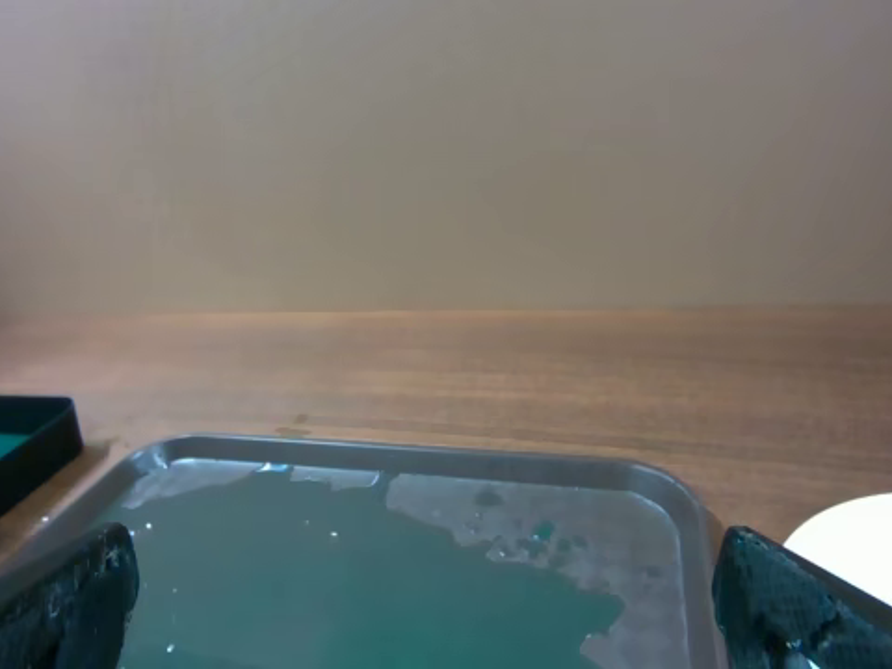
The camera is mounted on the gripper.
### What lateral correction lines the TCP up with the wet tray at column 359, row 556?
A: left 4.0 centimetres B: right 4.0 centimetres
A

### Up or down, going by the wrist camera, to point the end effector at the wet tray?
A: up B: down
B

### Measured only along the gripper's pointing direction, how far away from the fingertips is the wet tray?
A: 9.8 centimetres B: 19.3 centimetres C: 38.1 centimetres
B

